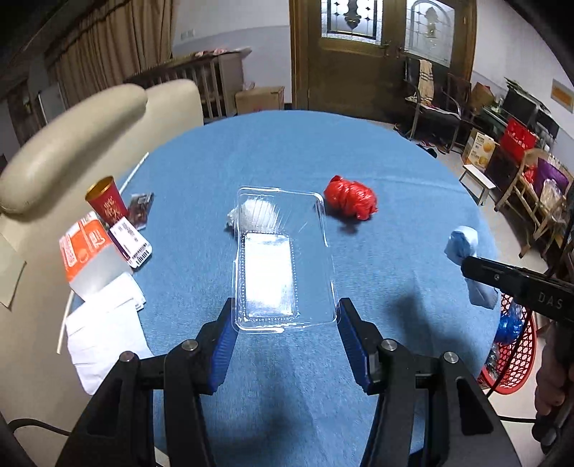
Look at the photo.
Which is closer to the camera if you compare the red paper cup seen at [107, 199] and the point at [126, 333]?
The point at [126, 333] is closer to the camera.
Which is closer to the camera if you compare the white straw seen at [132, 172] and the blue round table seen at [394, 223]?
The blue round table is closer to the camera.
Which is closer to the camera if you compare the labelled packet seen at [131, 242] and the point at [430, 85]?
The labelled packet seen at [131, 242] is closer to the camera.
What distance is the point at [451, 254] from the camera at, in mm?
About 158 millimeters from the camera.
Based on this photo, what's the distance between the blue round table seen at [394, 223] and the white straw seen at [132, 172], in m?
approx 0.595 meters
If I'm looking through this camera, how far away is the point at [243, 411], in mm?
165 millimeters or so.
